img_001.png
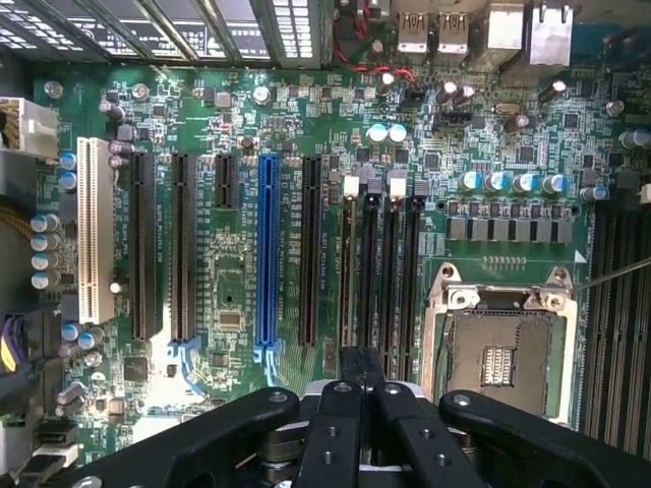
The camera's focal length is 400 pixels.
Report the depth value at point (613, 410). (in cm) 19.9 cm
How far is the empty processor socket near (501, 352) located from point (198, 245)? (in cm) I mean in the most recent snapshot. 15.8 cm
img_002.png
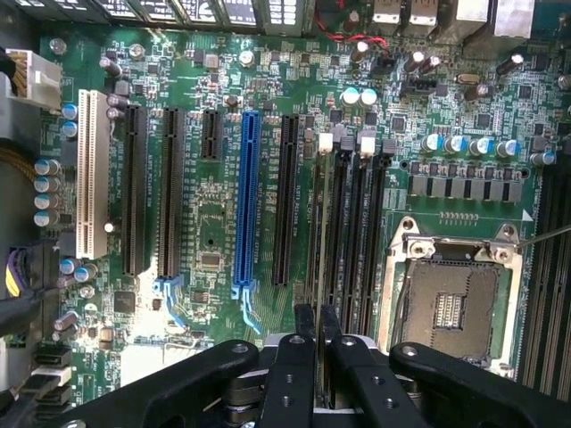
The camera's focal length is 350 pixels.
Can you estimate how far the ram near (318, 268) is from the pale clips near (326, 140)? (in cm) 6.7 cm
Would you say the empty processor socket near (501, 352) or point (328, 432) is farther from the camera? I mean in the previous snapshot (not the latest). the empty processor socket near (501, 352)
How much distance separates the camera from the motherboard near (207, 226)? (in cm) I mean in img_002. 19.1 cm
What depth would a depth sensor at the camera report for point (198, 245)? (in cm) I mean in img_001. 19.4 cm
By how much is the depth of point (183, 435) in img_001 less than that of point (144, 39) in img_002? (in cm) 9.6 cm
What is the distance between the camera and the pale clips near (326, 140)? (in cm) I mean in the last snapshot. 17.0 cm
